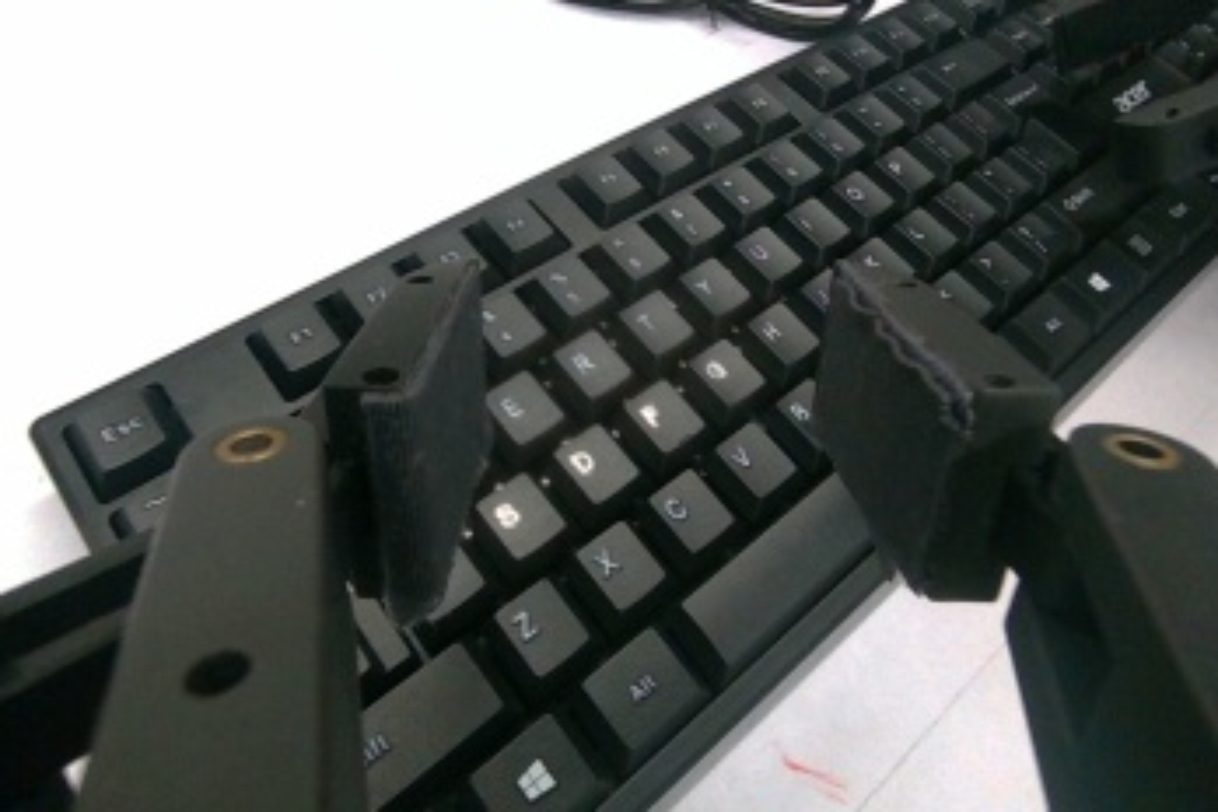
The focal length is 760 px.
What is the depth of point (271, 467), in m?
0.07
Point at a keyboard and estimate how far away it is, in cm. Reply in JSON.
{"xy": [666, 568], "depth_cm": 15.0}
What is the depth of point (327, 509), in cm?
7.1
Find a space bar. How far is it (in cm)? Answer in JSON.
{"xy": [775, 579], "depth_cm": 14.9}
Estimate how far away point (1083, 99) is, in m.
0.25
